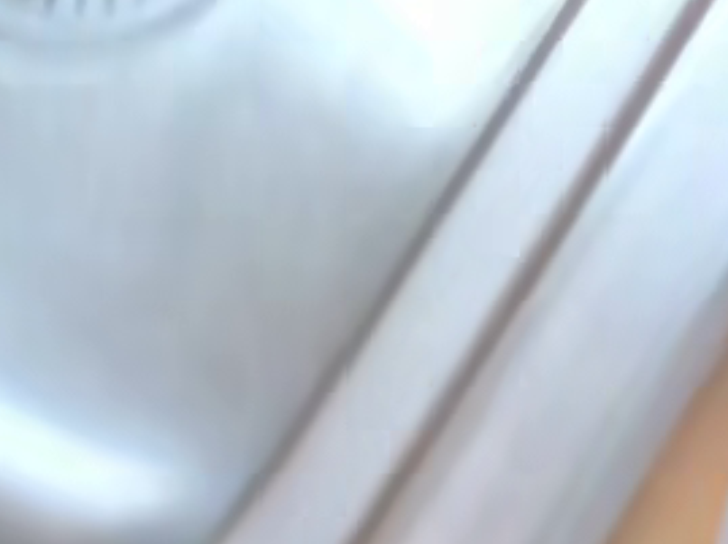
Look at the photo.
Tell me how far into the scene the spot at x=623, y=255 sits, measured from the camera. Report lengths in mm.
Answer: Estimated at 220 mm.
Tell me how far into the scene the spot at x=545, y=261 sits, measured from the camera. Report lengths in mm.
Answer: Estimated at 222 mm.
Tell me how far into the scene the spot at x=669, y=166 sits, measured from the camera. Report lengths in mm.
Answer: Estimated at 223 mm.
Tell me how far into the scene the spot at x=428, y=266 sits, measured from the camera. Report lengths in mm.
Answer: Estimated at 222 mm.
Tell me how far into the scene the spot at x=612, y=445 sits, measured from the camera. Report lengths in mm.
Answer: Estimated at 213 mm.
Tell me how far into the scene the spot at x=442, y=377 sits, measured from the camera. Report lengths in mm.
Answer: Estimated at 218 mm.
